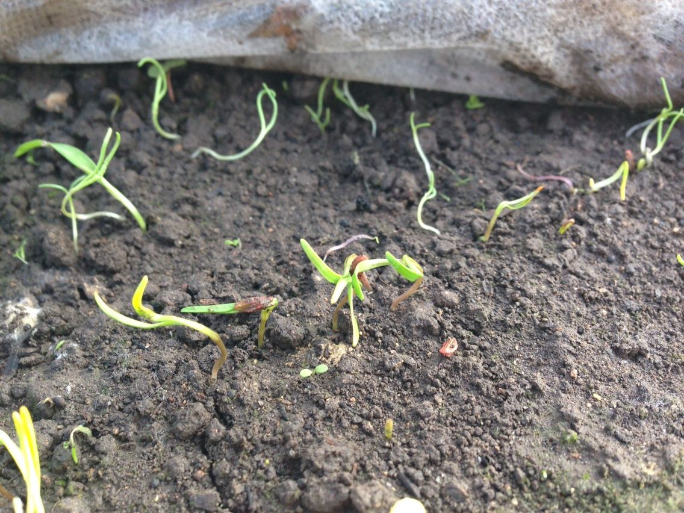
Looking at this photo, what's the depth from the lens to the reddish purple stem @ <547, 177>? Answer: About 335 millimeters.
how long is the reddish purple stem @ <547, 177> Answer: About 21 millimeters.
